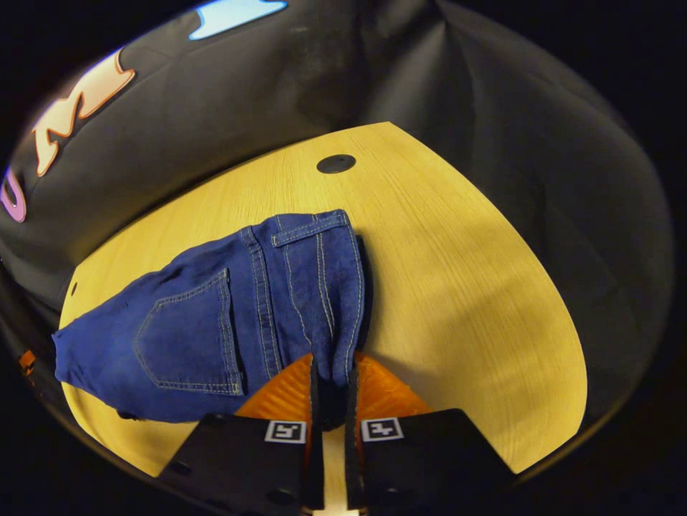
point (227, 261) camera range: 182 mm
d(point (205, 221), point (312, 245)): 197 mm
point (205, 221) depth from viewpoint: 267 mm
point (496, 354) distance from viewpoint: 115 mm
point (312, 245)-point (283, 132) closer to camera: point (312, 245)
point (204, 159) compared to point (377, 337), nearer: point (377, 337)
